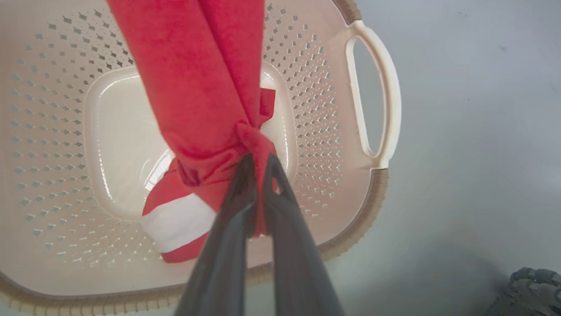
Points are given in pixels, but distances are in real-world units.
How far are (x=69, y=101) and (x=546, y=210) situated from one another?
734 millimetres

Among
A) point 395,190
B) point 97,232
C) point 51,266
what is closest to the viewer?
point 51,266

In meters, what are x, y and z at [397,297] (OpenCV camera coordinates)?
(0.172, 0.205, 0.387)

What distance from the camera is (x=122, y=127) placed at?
0.296 meters

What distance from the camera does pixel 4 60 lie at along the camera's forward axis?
174 mm

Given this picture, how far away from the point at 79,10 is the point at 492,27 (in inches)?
23.14

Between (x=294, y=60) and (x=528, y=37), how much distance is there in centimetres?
47.0

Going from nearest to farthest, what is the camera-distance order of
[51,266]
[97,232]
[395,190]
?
[51,266] < [97,232] < [395,190]

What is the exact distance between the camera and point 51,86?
0.226 m

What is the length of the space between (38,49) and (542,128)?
0.719m

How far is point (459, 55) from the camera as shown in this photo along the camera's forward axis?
411mm

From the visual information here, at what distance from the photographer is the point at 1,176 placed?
17.7 centimetres

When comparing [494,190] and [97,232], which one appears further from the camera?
[494,190]

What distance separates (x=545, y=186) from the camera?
1.476 feet

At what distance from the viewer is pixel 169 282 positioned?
0.178 metres

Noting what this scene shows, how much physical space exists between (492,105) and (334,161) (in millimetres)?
355

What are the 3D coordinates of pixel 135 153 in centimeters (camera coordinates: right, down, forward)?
(-17.7, -0.5, 29.9)

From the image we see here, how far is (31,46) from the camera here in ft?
0.626

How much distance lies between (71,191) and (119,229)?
0.062 meters

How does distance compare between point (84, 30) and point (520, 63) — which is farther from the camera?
point (520, 63)

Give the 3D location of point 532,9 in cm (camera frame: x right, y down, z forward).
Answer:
(46.5, -27.3, 45.2)

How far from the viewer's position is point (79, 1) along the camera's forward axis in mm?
181

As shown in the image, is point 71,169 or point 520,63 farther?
point 520,63
